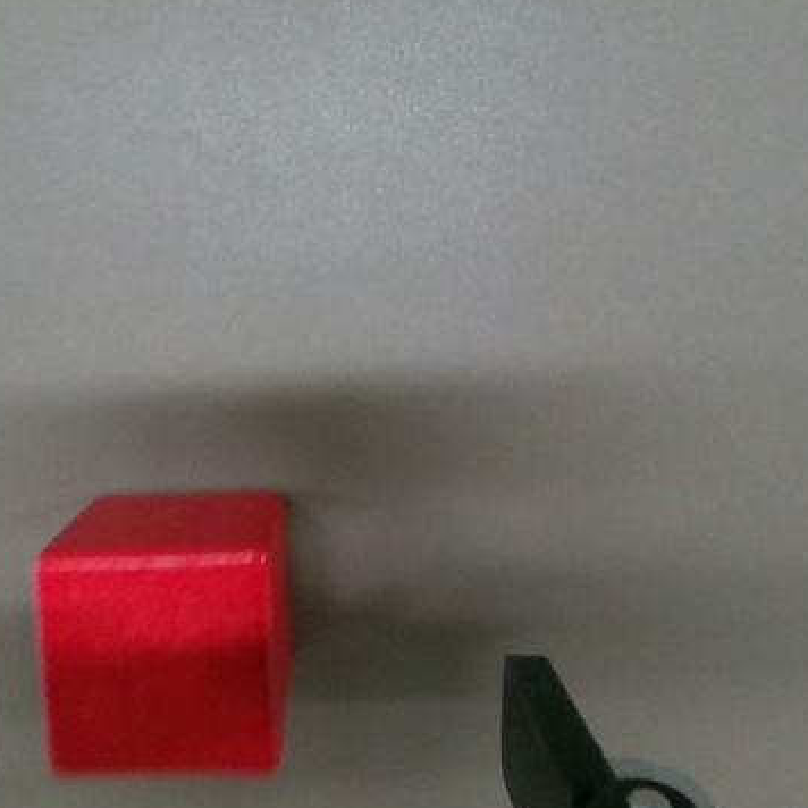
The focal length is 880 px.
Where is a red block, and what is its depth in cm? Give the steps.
Position in the image: (162, 593)
Opposite edges: (162, 495), (162, 770)
Apparent size = 770 - 495 = 275 px
True size ≈ 6.1 cm
Depth = focal length · true size / apparent size = 880 · 6.1 / 275 = 19.5 cm
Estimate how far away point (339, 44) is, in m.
0.213
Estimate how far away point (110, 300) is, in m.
0.220
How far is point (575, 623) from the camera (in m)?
0.225
